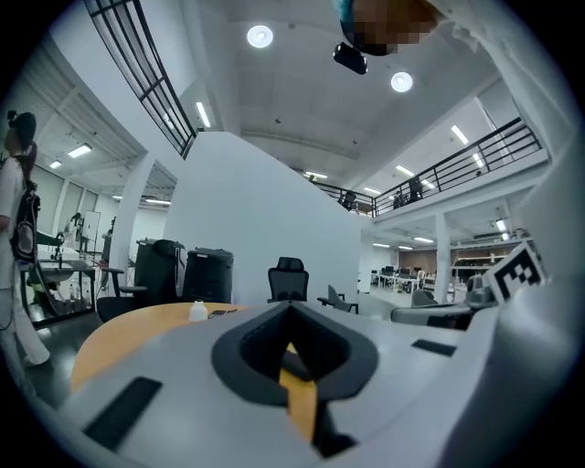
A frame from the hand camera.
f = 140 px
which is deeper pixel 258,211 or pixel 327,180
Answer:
pixel 327,180
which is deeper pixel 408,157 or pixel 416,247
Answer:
pixel 416,247
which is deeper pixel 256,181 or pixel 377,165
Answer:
pixel 377,165
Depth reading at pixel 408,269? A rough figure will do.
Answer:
around 19 feet
